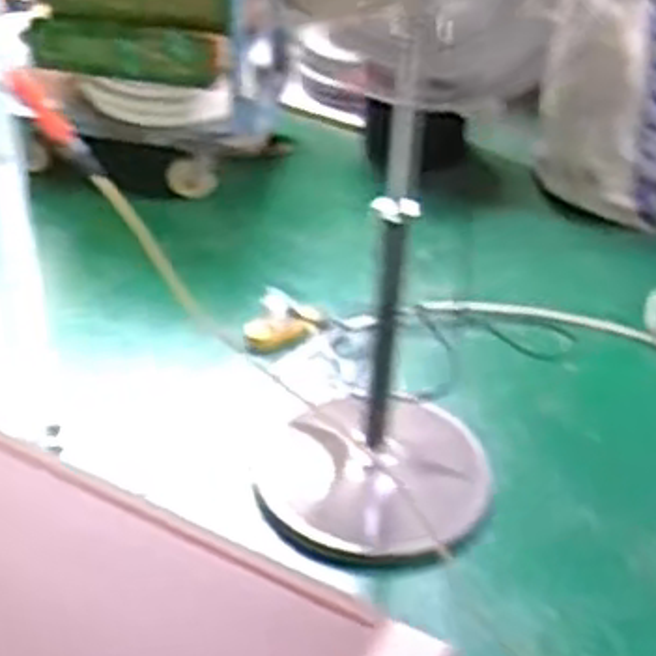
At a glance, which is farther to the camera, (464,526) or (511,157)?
(511,157)

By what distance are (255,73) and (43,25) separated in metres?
0.490

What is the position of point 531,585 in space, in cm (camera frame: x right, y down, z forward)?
(34.9, 44.4, 204.4)

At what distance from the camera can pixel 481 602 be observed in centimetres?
198.7

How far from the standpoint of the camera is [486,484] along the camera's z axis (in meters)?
2.131

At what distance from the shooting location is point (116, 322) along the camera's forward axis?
8.264ft

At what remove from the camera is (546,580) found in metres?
2.034

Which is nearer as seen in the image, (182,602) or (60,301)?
(182,602)

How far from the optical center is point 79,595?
2.933ft

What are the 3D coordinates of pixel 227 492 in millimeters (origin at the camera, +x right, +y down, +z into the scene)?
(-178, 290, 2066)

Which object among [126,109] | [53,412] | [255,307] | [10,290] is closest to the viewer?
[10,290]

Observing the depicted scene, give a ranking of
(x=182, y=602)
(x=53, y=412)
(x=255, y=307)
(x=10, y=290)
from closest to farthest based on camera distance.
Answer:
(x=182, y=602) → (x=10, y=290) → (x=53, y=412) → (x=255, y=307)

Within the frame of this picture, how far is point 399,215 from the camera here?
1.795m

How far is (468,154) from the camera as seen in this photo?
9.029 feet

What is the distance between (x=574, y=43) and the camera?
2.610 metres

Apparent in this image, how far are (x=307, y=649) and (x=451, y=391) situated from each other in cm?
145.3

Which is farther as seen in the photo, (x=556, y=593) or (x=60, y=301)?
(x=60, y=301)

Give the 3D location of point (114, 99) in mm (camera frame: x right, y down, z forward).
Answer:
(-497, -531, 2737)

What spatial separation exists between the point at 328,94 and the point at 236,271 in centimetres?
68.0

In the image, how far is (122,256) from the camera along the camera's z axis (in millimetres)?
2522

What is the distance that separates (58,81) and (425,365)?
3.508ft

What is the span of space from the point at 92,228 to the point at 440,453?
2.959ft

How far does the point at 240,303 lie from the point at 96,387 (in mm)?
448
